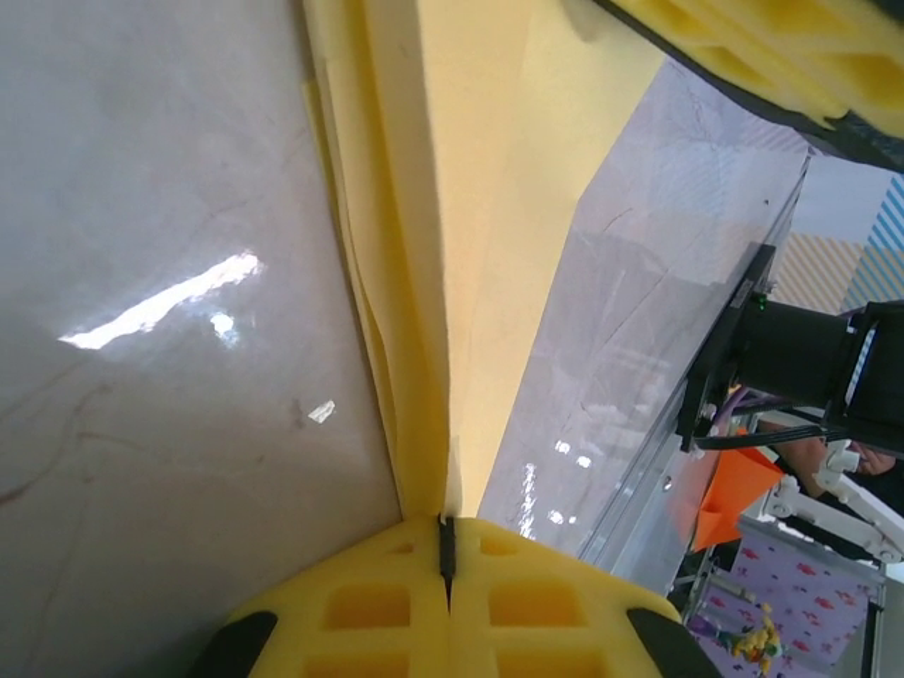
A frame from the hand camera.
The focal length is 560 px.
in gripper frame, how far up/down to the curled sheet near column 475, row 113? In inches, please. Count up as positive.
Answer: 2.7
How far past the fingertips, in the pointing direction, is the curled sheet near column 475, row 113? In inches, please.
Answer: 0.3
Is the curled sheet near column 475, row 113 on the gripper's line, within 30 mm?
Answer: nope
